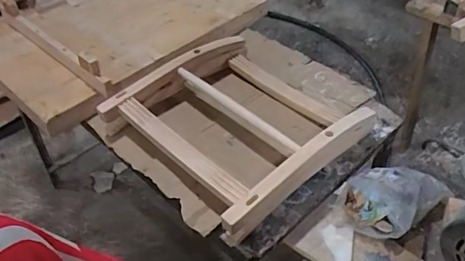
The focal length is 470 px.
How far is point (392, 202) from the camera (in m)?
0.94
